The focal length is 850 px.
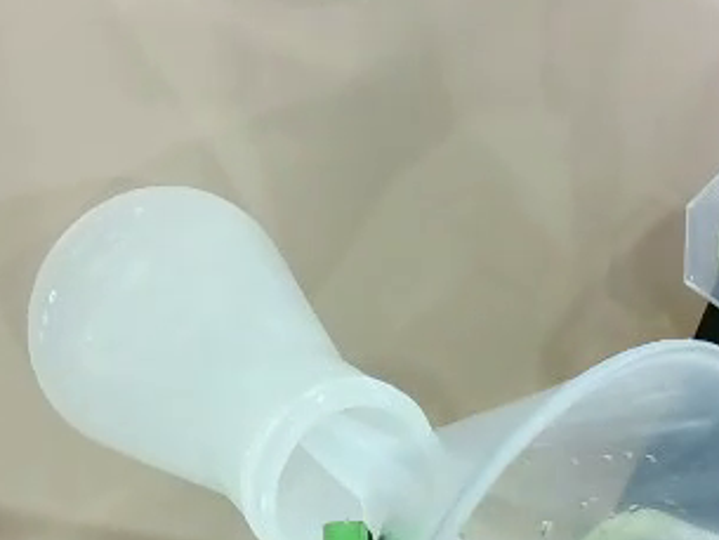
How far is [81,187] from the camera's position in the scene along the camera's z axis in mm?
309

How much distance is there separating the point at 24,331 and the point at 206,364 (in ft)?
0.398

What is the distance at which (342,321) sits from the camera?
37.4 centimetres

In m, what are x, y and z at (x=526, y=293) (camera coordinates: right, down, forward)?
(0.084, 0.011, 0.422)

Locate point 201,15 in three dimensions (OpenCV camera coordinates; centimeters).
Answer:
(-6.1, -10.0, 31.9)

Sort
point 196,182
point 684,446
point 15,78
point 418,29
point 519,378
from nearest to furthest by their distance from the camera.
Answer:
point 684,446 → point 15,78 → point 196,182 → point 418,29 → point 519,378

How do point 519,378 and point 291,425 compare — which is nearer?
point 291,425

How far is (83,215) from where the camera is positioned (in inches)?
12.25

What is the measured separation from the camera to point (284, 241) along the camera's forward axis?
353 millimetres

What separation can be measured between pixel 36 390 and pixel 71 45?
132 millimetres

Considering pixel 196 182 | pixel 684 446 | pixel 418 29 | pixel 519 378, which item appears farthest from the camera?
pixel 519 378

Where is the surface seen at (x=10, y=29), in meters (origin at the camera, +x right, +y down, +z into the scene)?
(-0.125, -0.090, 0.285)

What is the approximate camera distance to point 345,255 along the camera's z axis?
14.50 inches

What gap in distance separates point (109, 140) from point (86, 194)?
0.88 inches

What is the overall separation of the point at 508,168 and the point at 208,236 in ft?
0.548

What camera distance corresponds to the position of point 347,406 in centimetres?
18.2

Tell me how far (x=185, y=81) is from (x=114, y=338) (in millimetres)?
111

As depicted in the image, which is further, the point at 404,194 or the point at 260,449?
the point at 404,194

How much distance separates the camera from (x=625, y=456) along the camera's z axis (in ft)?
0.544

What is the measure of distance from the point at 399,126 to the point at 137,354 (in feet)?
0.555

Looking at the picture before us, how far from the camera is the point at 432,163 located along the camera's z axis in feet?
1.250

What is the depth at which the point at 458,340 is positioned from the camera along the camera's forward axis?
15.97 inches

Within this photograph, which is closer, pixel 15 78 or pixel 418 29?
pixel 15 78
